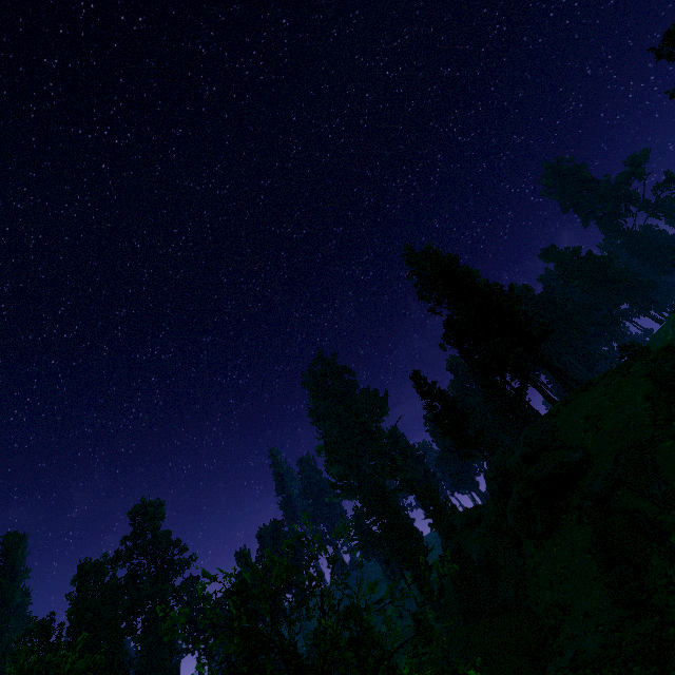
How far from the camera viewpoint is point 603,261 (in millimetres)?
78375

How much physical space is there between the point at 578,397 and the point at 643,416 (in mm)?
4923

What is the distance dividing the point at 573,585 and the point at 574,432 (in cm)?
752

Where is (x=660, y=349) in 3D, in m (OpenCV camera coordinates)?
(17.55, 0.66, 18.33)

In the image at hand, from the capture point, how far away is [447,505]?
57.0 metres

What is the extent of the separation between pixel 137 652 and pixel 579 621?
86869mm

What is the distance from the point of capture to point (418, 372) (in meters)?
45.0

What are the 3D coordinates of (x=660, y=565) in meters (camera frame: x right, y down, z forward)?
(12.30, 8.69, 12.84)

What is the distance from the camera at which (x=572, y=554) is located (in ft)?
56.7

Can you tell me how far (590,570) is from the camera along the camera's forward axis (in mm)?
15859

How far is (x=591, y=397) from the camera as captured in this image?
1959 centimetres

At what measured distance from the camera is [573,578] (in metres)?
16.9

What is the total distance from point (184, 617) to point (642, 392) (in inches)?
827

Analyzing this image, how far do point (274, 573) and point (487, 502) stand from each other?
32610mm

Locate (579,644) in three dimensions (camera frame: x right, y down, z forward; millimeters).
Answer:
(10433, 13251, 14547)

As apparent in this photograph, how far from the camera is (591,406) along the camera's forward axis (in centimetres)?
1903

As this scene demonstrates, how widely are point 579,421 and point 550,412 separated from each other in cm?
709

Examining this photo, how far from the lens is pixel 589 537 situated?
53.6ft
